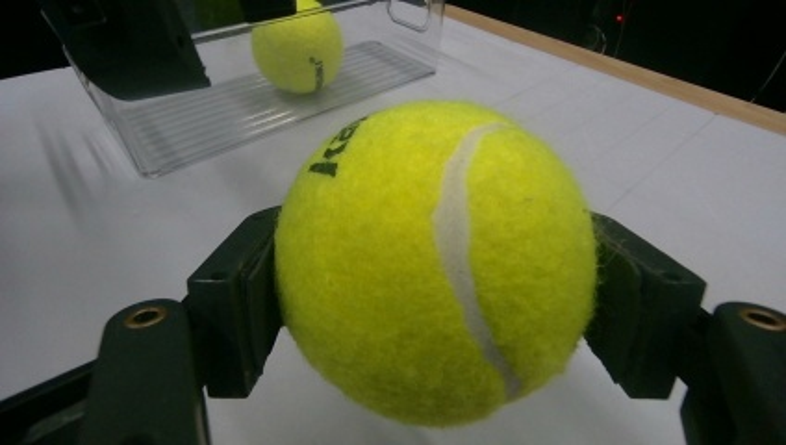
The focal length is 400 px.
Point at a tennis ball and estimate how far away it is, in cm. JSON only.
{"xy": [434, 240], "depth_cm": 6.1}
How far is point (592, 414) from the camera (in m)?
0.145
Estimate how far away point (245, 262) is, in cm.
7.5
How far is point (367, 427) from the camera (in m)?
0.139
